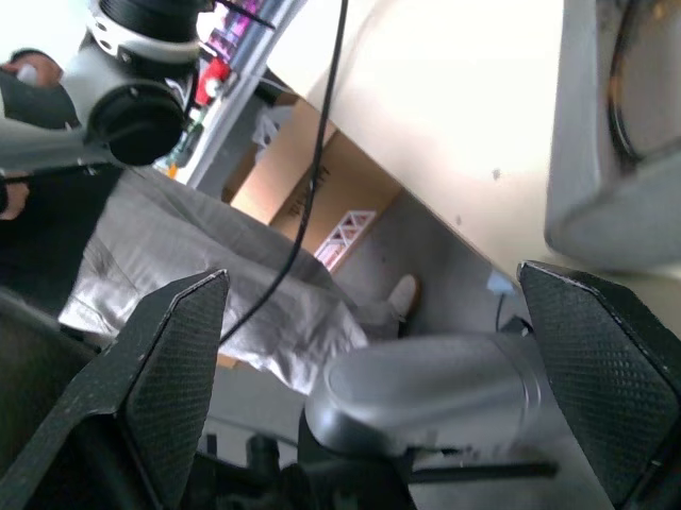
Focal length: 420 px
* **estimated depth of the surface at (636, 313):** 2.7 in
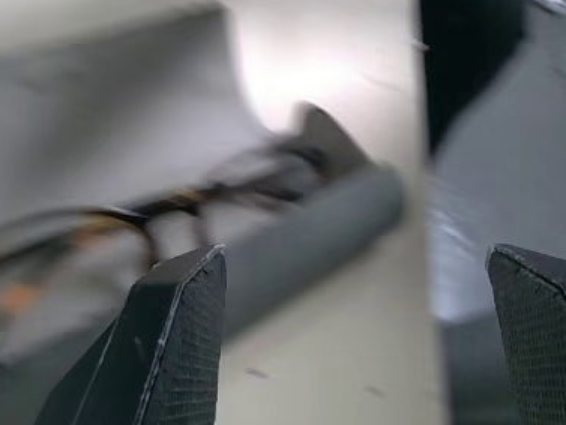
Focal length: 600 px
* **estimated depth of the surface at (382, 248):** 8.7 in
